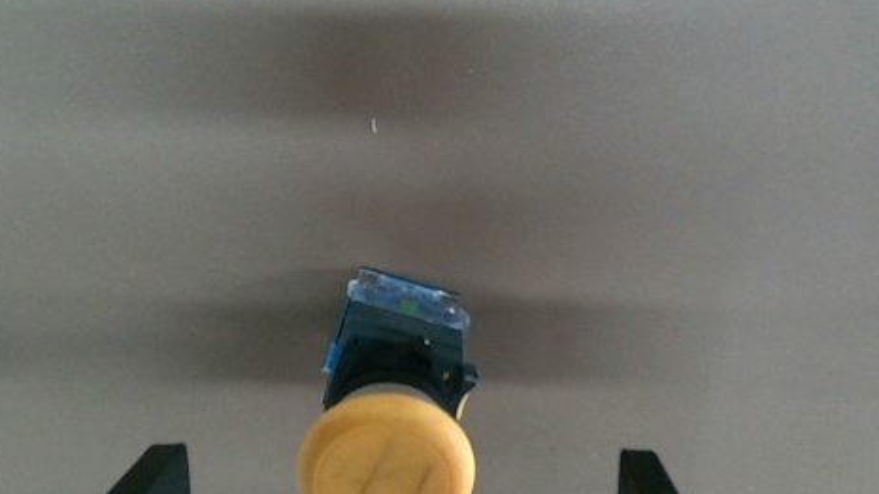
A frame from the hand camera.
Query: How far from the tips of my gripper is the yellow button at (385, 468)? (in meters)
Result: About 0.01 meters
